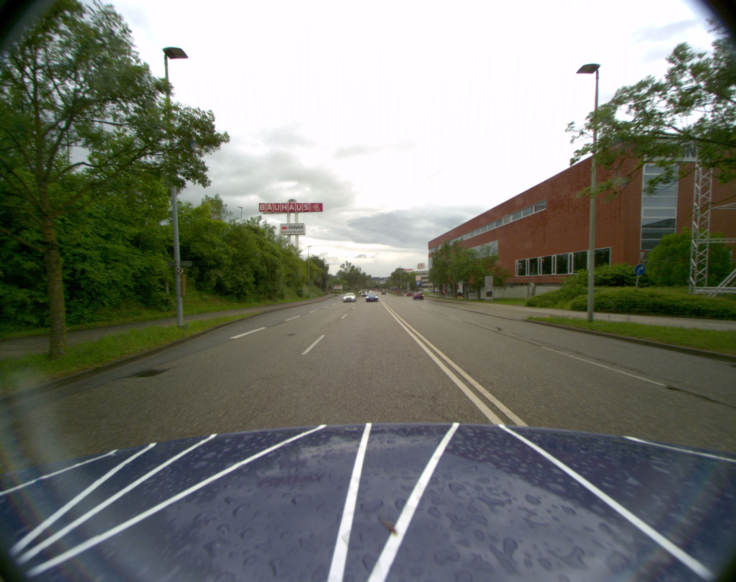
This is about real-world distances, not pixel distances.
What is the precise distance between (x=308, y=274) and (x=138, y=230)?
38458mm

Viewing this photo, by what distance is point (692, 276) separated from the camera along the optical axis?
1649 centimetres

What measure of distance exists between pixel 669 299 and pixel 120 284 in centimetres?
2663

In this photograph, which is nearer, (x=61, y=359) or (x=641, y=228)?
(x=61, y=359)

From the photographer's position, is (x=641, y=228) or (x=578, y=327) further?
(x=641, y=228)

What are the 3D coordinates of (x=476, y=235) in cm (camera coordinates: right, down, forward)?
(2244, -1229, 5412)

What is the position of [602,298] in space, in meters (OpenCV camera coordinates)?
(13.95, 0.27, 15.49)

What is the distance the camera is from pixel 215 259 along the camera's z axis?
21965 mm

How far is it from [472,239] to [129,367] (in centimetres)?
5818

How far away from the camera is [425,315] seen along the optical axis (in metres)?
17.7

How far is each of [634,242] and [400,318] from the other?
84.2 feet

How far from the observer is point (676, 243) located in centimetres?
1737

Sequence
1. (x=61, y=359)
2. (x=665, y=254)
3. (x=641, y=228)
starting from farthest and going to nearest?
(x=641, y=228), (x=665, y=254), (x=61, y=359)

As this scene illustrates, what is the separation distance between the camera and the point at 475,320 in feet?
47.6

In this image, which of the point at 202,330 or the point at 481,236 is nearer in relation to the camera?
the point at 202,330

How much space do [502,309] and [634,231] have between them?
15.9 meters

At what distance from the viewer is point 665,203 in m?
25.3

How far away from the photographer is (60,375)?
16.4 ft

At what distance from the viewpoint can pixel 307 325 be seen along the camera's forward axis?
13.6m

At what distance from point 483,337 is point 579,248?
29141 millimetres

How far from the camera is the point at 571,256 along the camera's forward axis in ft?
101

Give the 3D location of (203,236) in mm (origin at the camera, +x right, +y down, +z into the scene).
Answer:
(-13278, -4594, 20667)

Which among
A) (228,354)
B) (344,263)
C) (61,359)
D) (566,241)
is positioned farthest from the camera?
(344,263)
